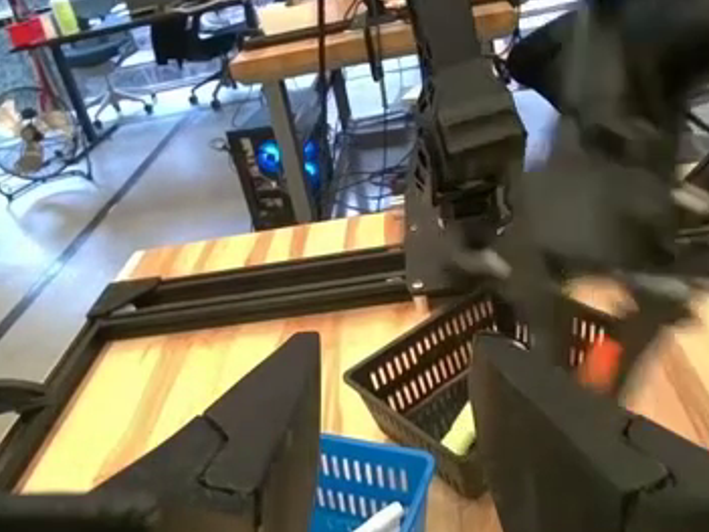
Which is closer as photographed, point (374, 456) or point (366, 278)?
point (374, 456)

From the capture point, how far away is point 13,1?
4.185m

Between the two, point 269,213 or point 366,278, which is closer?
point 366,278

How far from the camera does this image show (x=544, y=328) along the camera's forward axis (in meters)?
0.304

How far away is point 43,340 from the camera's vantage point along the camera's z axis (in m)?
2.436

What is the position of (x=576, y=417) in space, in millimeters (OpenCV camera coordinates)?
(25, 17, 75)

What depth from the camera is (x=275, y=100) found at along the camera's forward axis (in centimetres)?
181.9

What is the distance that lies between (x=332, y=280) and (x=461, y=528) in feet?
0.973

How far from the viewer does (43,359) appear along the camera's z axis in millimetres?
2319

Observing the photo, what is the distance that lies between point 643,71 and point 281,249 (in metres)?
0.515

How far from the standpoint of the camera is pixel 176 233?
3.055 m

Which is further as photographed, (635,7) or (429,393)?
(429,393)

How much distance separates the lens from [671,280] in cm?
28.0

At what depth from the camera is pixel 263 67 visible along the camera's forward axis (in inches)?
69.06

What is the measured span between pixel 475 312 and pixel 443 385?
6.1 cm

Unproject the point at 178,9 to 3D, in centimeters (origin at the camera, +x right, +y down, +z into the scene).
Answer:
(-98.9, -144.3, 361.3)

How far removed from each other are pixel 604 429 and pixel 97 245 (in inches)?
130.16

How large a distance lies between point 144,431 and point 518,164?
14.05 inches

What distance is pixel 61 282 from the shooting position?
9.339 feet

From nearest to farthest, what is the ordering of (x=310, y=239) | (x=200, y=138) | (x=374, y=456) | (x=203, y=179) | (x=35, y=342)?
(x=374, y=456), (x=310, y=239), (x=35, y=342), (x=203, y=179), (x=200, y=138)

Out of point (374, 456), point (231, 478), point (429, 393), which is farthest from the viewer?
point (429, 393)

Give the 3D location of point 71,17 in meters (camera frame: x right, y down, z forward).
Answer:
(-1.670, -1.467, 3.771)

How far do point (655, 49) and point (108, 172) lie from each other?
13.938 ft
